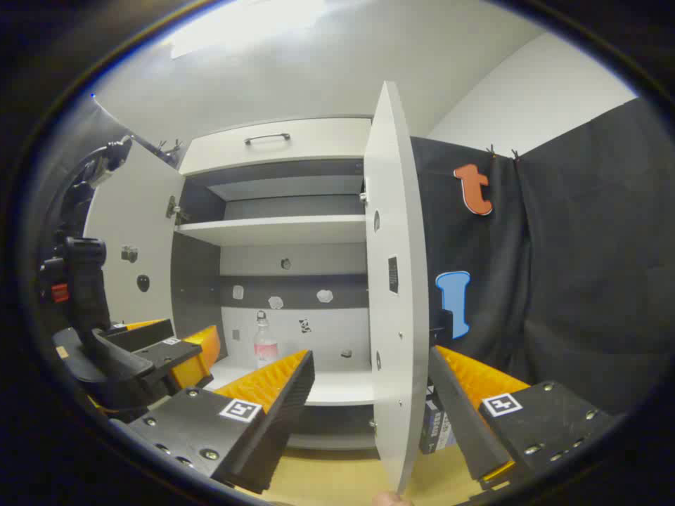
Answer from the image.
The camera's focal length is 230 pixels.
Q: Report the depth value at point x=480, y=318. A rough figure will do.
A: 27in
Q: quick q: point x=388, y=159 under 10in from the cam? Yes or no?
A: Yes
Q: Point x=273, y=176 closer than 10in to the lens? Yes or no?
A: No
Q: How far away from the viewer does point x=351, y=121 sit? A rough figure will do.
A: 21in
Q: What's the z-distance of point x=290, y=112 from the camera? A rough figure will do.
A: 57in
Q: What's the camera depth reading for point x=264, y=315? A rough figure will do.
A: 27in
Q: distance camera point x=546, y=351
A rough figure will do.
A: 19in
